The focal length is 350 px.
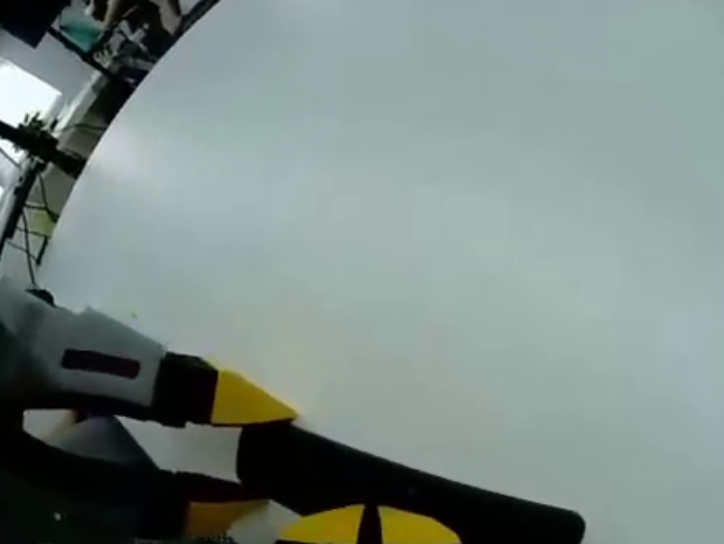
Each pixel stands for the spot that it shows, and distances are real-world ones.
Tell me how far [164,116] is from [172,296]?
0.917 ft

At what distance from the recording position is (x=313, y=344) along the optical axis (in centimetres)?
16.0

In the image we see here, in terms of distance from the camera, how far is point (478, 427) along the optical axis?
12.0 cm

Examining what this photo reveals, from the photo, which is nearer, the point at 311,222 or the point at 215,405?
the point at 215,405

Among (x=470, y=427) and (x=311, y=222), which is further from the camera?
(x=311, y=222)

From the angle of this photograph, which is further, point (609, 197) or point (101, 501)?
point (609, 197)

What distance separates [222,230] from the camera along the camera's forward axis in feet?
0.710

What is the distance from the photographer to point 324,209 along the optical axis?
7.36 inches

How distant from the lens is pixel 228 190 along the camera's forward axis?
229mm

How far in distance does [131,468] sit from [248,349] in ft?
0.288

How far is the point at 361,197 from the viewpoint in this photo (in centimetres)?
18.0

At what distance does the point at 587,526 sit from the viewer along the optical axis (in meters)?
0.086

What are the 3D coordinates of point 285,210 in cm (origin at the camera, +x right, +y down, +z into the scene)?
(-4.4, -3.7, 19.9)

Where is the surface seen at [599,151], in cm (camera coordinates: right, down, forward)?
(11.7, -6.7, 13.9)

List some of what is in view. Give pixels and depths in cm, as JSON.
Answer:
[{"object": "remote control", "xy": [496, 523], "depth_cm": 9.7}]

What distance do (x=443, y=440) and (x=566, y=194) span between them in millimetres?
122

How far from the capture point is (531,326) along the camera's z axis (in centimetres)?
12.6

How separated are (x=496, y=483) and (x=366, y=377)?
7.1 cm
